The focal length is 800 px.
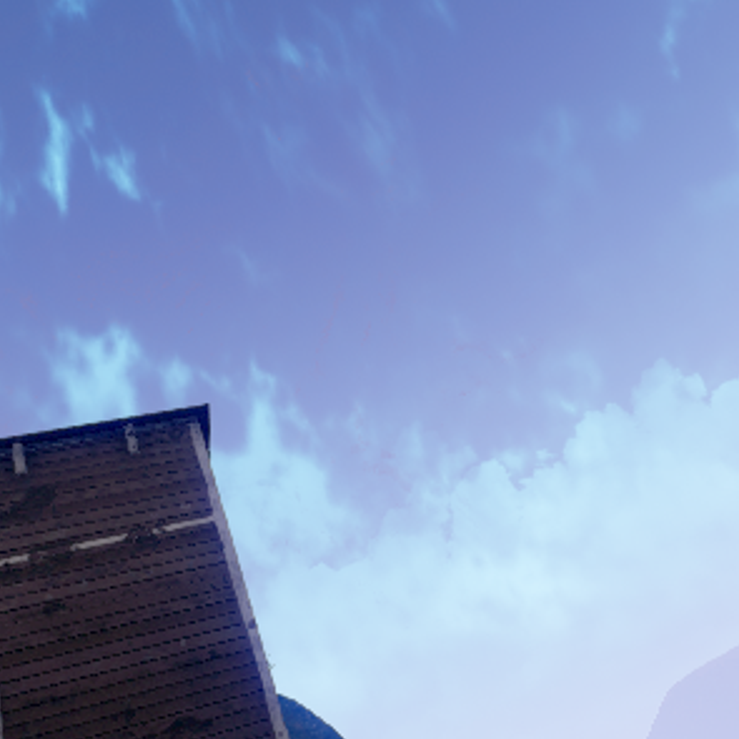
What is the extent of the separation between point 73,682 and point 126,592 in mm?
1514

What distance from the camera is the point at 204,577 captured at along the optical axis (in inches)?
469

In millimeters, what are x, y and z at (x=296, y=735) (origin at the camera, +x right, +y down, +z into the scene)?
(-5013, 24875, 50703)

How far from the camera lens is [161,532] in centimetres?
1233

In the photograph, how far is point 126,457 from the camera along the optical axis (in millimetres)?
13179

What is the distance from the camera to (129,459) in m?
13.2

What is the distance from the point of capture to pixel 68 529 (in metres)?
12.1

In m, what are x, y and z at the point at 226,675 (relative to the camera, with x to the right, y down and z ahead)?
(-2.08, 4.44, 10.92)

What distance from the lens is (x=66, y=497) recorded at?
41.0 ft

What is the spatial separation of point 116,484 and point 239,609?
3001 mm

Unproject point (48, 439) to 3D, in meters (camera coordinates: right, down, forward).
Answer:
(-5.30, 1.25, 13.08)

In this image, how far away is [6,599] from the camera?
11.2 m

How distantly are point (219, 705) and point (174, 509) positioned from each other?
332cm

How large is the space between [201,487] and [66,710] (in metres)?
4.06

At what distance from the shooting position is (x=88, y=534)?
477 inches

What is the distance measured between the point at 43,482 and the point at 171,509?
2083 mm

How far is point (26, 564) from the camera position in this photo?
1162 centimetres
